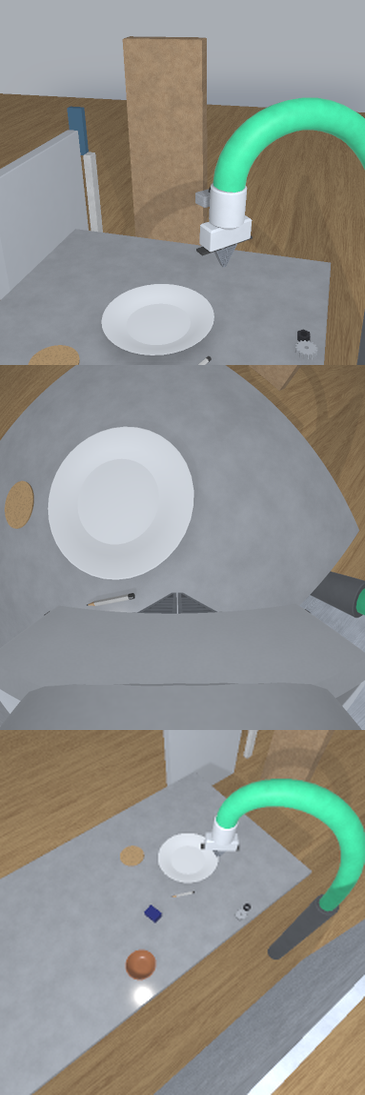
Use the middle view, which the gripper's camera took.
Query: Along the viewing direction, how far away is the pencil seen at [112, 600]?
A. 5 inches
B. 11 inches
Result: B
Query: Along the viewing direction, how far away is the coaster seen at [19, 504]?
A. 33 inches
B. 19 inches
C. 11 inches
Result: C
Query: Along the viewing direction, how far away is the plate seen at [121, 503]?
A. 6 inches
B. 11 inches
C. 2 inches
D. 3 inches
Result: B
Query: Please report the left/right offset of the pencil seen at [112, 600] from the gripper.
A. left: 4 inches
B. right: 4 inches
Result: A
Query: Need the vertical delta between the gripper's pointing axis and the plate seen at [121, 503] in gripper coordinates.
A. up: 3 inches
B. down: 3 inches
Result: A
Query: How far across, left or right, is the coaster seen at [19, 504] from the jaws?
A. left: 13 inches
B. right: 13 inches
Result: A
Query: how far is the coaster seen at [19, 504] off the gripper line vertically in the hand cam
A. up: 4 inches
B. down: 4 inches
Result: A
